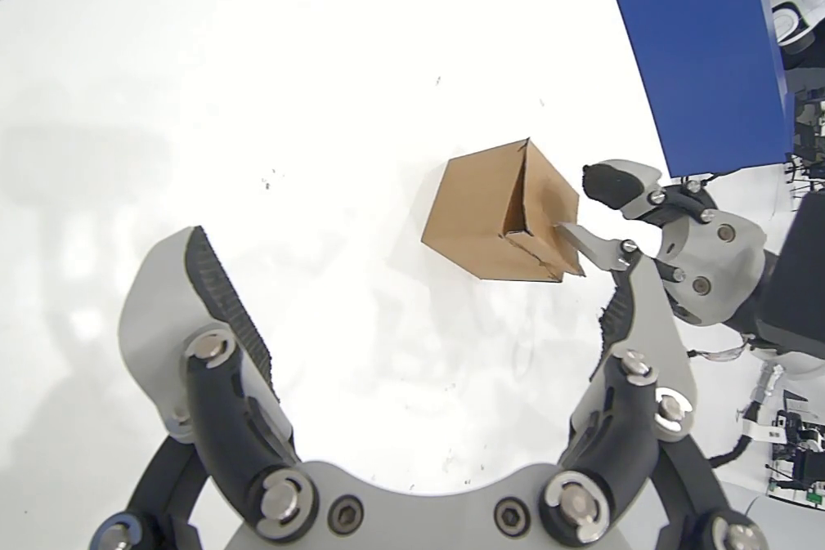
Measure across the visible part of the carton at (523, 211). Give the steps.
Real size ~ 11.8 cm
Endpoints: (429, 217), (577, 208)
Size in pixels = sqrt((577 - 429)**2 + (217 - 208)**2) = 148 px
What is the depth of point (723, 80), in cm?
98.4
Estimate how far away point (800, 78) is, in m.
4.30
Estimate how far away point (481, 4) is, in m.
0.37
